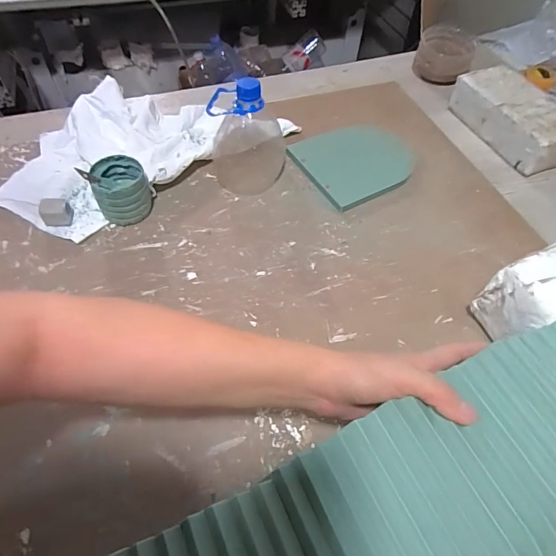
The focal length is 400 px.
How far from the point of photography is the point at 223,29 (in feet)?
6.136

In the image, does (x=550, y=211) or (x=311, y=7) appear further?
(x=311, y=7)

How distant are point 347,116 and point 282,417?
53.1 cm

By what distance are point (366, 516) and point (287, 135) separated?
548 mm

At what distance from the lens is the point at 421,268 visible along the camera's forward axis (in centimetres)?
51.2

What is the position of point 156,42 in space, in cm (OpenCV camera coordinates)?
(-46.9, -90.6, 155.3)

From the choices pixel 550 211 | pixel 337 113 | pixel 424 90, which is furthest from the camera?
pixel 424 90

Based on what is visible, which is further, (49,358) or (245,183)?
(245,183)

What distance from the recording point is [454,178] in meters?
0.608

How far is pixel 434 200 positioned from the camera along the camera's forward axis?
0.588 meters

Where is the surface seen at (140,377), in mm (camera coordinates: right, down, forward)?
(-97, 70, 284)

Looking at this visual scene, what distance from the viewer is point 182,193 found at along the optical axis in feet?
1.924

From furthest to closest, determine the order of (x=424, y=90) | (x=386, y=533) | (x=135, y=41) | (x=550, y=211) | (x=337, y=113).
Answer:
1. (x=135, y=41)
2. (x=424, y=90)
3. (x=337, y=113)
4. (x=550, y=211)
5. (x=386, y=533)

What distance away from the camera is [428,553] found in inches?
9.62

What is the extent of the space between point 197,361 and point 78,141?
0.467m

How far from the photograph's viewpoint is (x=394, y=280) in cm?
49.9

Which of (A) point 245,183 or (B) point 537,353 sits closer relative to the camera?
(B) point 537,353

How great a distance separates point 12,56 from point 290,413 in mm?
1457

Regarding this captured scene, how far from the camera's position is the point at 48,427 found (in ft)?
1.262

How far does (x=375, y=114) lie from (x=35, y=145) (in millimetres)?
556

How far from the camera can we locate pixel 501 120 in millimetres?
627

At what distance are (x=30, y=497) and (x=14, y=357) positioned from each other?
17.4 cm

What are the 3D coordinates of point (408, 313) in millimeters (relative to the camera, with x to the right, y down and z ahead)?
(153, 41, 476)
